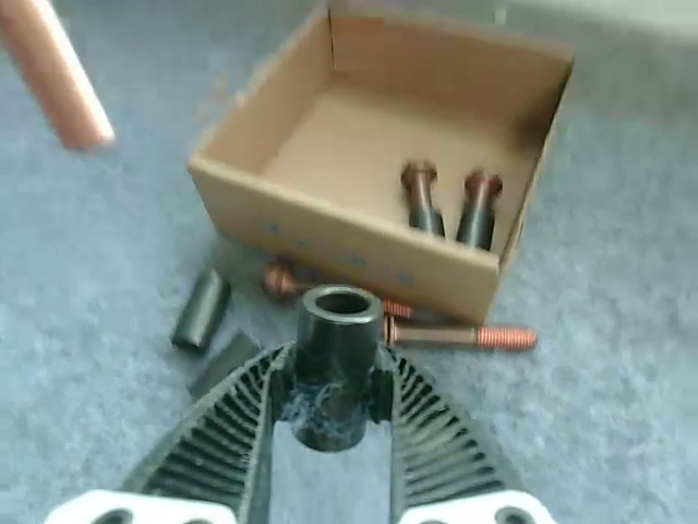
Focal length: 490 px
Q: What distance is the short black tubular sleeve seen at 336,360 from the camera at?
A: About 108 mm.
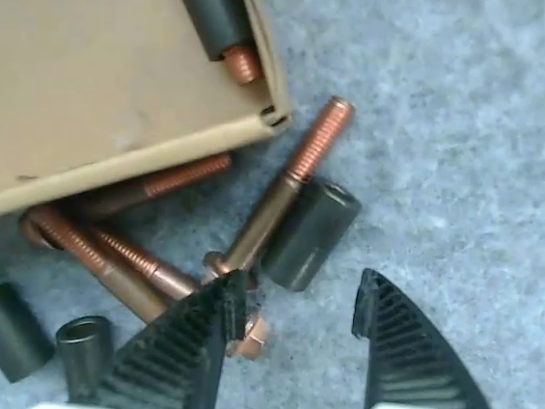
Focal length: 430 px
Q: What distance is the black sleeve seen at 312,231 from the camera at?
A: About 134 mm.
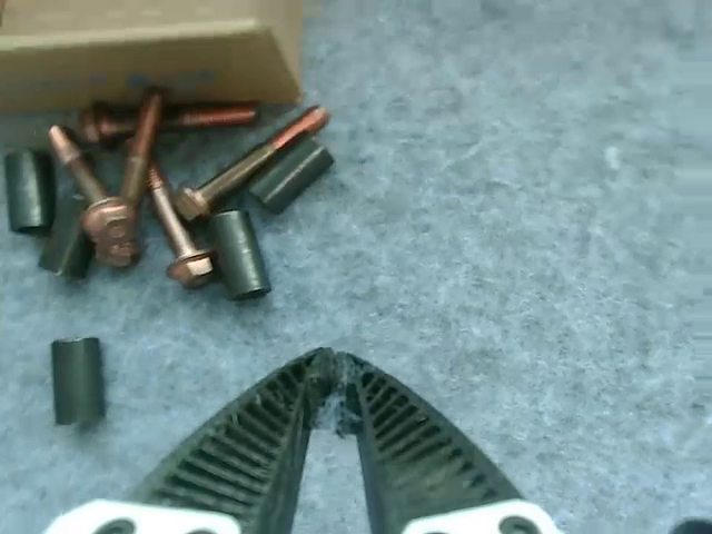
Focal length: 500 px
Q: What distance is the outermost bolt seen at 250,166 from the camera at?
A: About 209 mm.
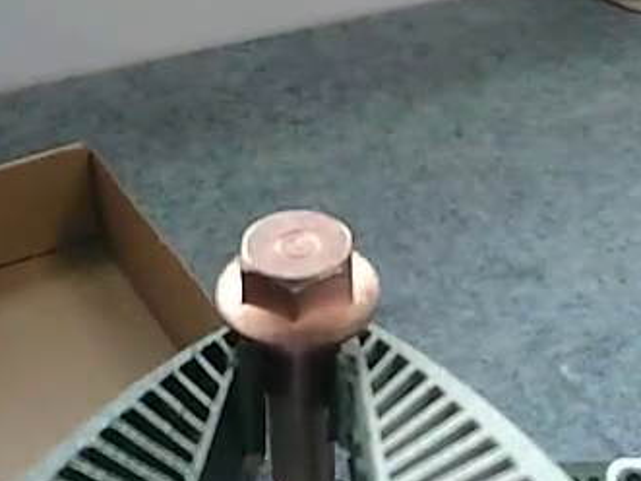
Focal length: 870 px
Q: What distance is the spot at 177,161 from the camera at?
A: About 458 mm.
